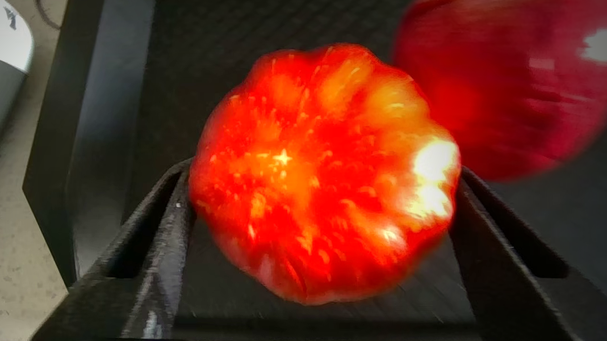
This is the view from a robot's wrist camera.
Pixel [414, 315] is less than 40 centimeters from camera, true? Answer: yes
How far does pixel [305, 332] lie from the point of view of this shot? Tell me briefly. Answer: Around 18.4 centimeters.
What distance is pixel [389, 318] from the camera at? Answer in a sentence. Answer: I'd estimate 18.4 centimeters.
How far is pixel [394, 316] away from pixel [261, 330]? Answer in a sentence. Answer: That's roughly 6.8 centimeters.
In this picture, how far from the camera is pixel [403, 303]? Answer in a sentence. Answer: The depth is 18.6 centimeters.
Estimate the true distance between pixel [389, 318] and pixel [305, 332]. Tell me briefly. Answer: Straight line: 4.3 centimeters.
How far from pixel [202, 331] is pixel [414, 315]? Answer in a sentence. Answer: I'd say 11.0 centimeters.
